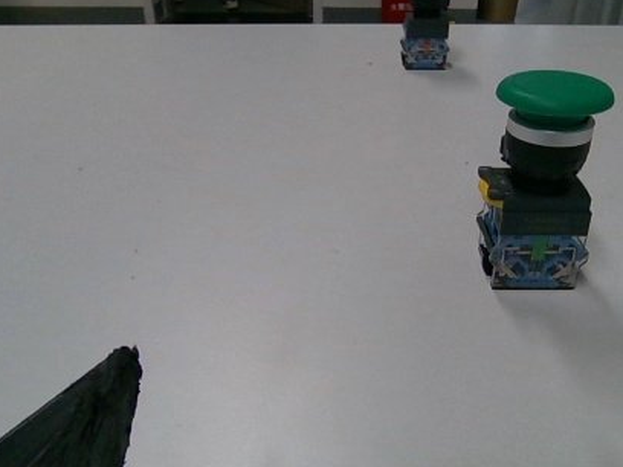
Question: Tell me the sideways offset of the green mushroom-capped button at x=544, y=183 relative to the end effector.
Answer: 6.8 centimeters to the right.

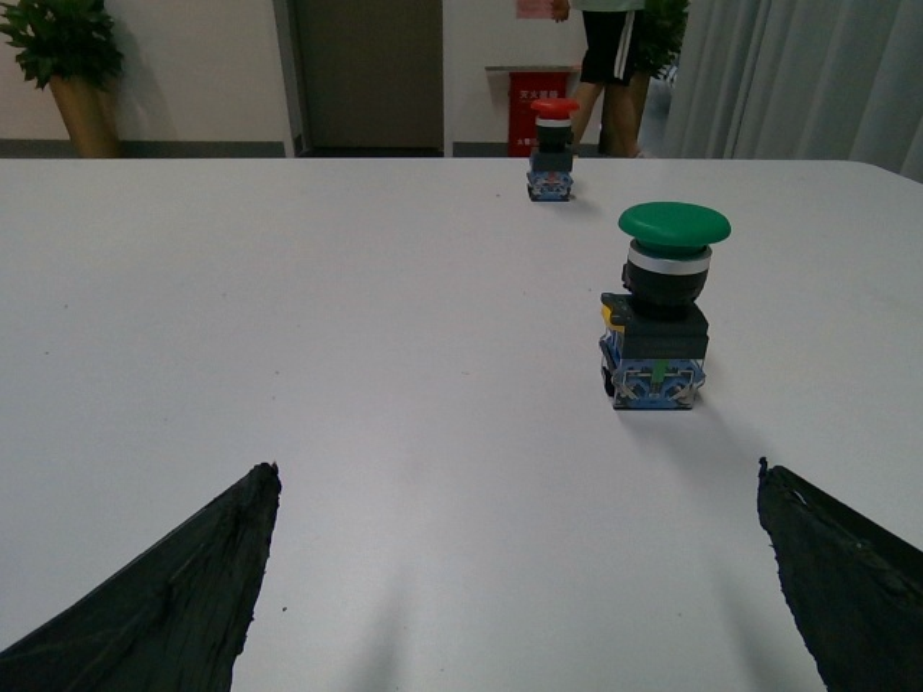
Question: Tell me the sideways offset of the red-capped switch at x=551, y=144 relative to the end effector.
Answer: 6.3 centimeters to the right.

